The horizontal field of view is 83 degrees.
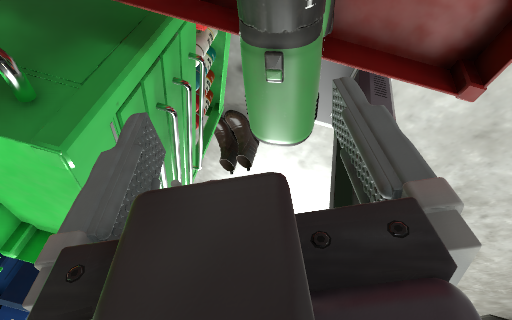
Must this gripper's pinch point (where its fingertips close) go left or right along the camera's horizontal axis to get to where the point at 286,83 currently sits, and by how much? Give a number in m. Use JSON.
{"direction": "right", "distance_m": 0.029}

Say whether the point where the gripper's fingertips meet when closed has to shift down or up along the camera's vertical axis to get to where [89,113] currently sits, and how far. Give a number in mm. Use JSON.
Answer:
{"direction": "up", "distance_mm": 33}

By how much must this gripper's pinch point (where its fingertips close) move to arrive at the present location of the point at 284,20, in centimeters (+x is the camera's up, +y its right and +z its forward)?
(6.3, 2.5, 2.2)

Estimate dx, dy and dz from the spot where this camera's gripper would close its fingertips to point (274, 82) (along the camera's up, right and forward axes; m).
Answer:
(0.033, 0.020, 0.053)

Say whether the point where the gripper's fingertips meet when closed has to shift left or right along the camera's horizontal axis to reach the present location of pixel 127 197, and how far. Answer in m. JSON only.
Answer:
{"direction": "left", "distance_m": 0.044}

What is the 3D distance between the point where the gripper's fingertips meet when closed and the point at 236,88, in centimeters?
132.3

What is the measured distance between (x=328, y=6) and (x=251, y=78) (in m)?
0.161

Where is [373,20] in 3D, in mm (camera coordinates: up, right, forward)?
(179, 151, 374)

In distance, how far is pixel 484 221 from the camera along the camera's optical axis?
1.843 m

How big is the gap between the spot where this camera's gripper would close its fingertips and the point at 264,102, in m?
0.075

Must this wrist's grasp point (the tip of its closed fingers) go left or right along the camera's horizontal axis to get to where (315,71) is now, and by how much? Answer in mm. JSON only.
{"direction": "right", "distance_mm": 51}

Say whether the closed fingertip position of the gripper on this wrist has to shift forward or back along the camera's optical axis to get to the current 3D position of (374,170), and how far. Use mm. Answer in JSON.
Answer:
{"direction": "back", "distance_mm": 60}

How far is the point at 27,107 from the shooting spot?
1.117ft

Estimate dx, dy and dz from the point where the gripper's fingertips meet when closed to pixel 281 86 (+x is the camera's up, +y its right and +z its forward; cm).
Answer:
(3.1, 2.6, 5.5)

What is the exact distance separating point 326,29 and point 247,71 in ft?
0.608

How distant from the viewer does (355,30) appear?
0.388 meters

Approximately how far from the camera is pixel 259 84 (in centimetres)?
21.6

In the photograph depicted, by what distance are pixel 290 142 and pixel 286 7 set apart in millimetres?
115

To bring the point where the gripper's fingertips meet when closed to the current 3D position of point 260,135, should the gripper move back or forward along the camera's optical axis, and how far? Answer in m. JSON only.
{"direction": "forward", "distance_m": 0.105}

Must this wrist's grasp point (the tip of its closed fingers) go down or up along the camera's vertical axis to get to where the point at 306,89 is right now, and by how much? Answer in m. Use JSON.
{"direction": "up", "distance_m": 0.030}
